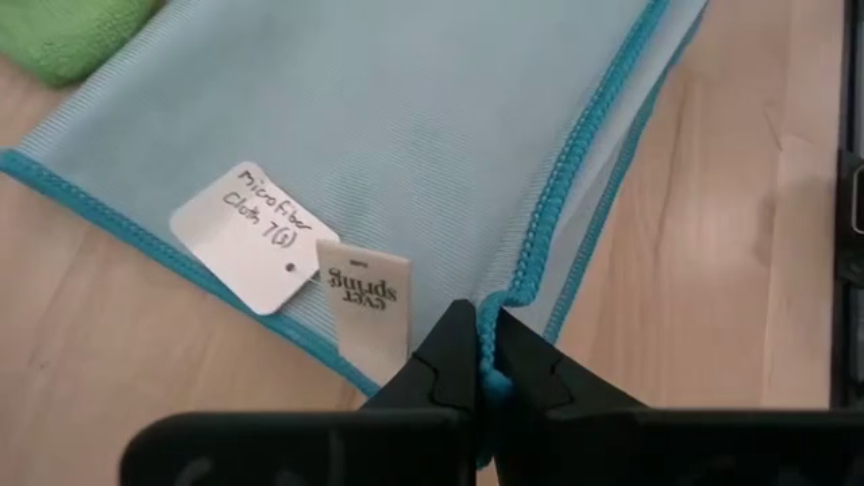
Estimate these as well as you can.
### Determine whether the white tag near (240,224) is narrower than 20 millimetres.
No

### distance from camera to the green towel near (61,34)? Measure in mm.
136

